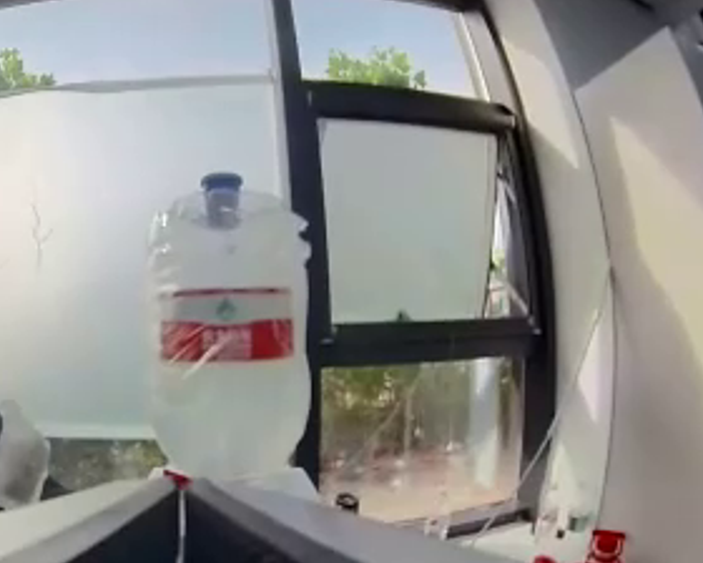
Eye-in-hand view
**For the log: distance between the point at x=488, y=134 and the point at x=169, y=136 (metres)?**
1.21m

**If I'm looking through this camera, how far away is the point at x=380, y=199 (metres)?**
1.32m

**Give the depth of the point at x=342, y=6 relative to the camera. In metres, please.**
1.46m

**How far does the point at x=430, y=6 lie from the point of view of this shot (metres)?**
1.62m

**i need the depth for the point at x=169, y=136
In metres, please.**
1.09m

